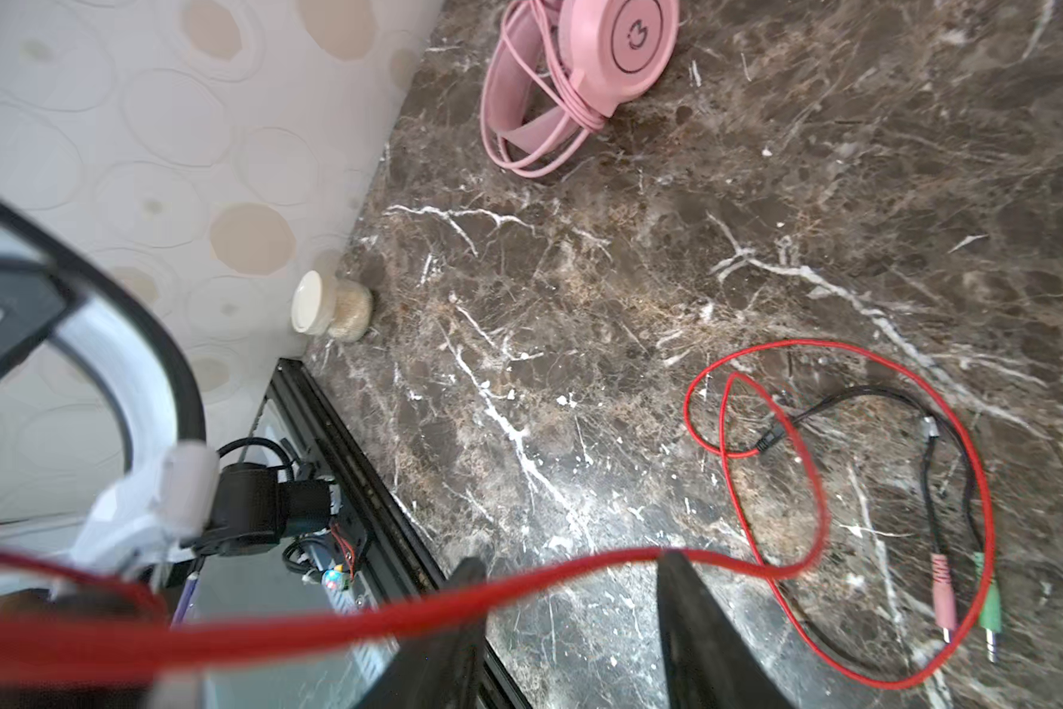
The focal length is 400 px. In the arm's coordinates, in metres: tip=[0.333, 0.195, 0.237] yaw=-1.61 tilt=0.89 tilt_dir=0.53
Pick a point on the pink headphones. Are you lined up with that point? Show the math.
Pink headphones: pixel (607, 62)
Spot straight below the gripper: (748, 493)
Gap right in the picture ≈ -0.062 m
Gap up in the picture ≈ 0.315 m
Picture right, in the arm's axes = (cos(yaw), sin(yaw)) = (cos(-1.61), sin(-1.61)) = (-0.039, -0.999)
Picture up, in the arm's axes = (-sin(yaw), cos(yaw)) = (0.999, -0.039)
Move = gap right × picture right + gap up × picture up = -0.062 × (-0.039, -0.999) + 0.315 × (0.999, -0.039) = (0.317, 0.050) m
New position = tip + move = (0.333, 0.195) + (0.317, 0.050) = (0.650, 0.245) m
Length of the move = √(0.317² + 0.050²) = 0.321 m
Lined up (within 0.02 m)? 0.321 ≥ 0.02, so no
